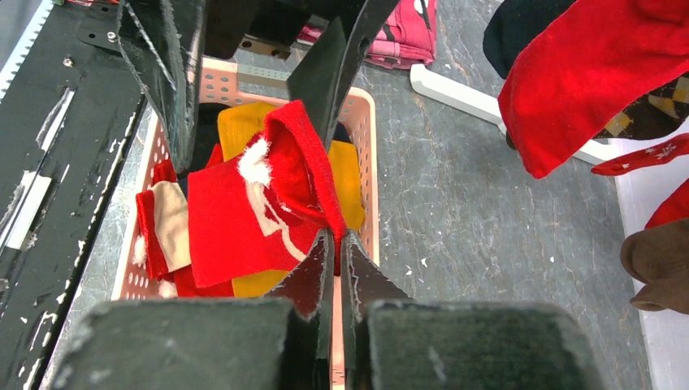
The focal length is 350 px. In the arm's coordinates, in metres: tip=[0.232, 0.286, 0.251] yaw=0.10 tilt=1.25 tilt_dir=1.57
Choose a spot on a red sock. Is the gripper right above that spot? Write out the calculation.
Red sock: at (611, 50)
Where the gripper would land: (267, 287)
Gap right in the picture ≈ 0.139 m
Gap up in the picture ≈ 0.103 m
Picture right, in the arm's axes = (cos(yaw), sin(yaw)) = (cos(0.10), sin(0.10)) = (0.995, 0.100)
Picture up, in the arm's axes = (-sin(yaw), cos(yaw)) = (-0.100, 0.995)
Move = gap right * picture right + gap up * picture up = 0.139 * (0.995, 0.100) + 0.103 * (-0.100, 0.995) = (0.128, 0.116) m
Goal = tip + move = (0.232, 0.286) + (0.128, 0.116) = (0.360, 0.402) m
Length of the move = sqrt(0.128^2 + 0.116^2) = 0.173 m
Lined up (within 0.02 m)? 0.173 >= 0.02, so no
